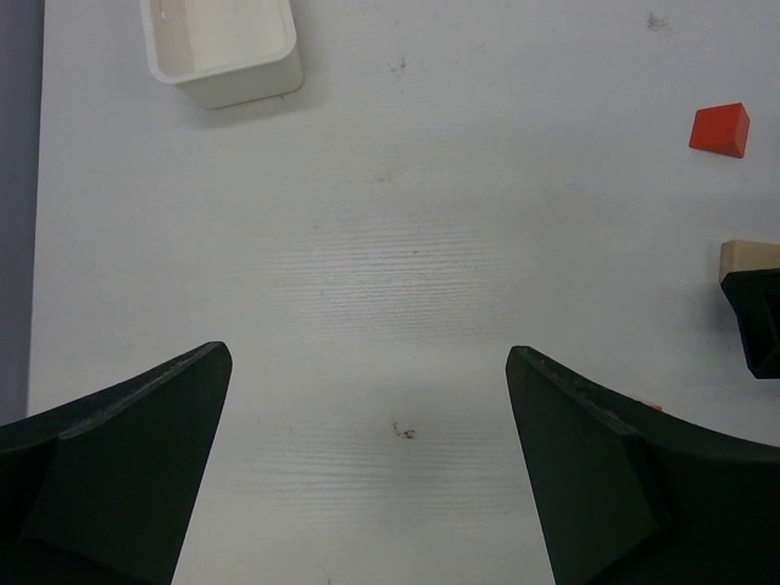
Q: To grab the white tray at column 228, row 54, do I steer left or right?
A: Left.
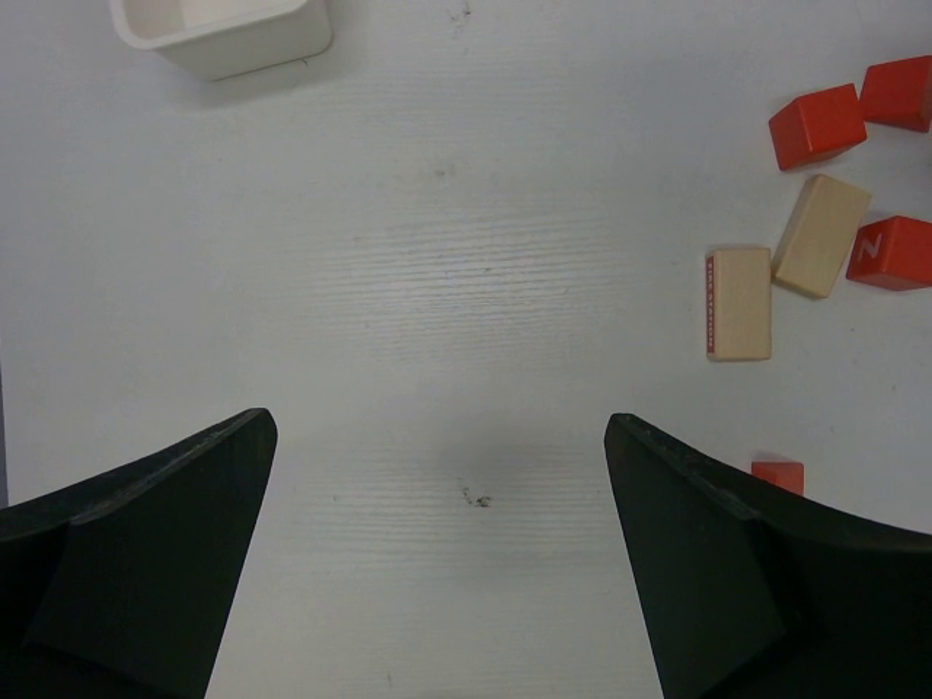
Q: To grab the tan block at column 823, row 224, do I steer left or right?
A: Right.
